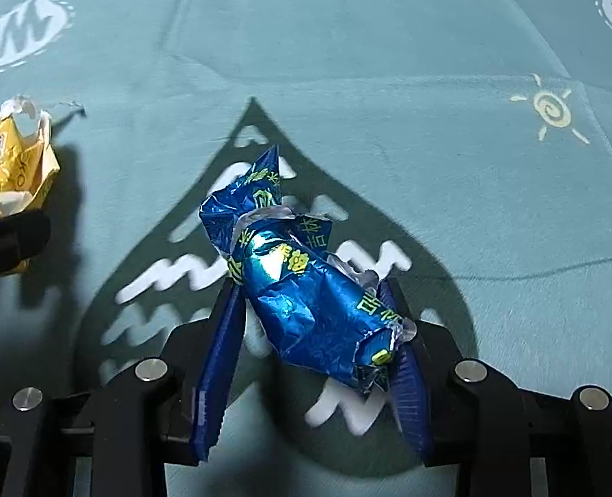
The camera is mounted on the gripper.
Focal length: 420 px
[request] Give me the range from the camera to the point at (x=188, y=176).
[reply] Approximately 18.1 centimetres.
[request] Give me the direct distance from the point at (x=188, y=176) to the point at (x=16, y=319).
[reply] Approximately 10.3 centimetres.
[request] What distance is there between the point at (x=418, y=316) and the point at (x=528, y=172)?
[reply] It's about 9.0 centimetres.
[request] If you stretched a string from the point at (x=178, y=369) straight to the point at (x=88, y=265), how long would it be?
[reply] Looks like 10.4 centimetres.
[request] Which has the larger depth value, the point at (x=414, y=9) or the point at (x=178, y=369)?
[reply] I'd go with the point at (x=414, y=9).
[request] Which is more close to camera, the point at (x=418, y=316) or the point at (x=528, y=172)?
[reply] That would be the point at (x=418, y=316).
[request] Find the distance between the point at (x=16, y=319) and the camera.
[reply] Looks like 14.9 centimetres.
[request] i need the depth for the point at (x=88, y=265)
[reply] I'd estimate 16.1 centimetres.
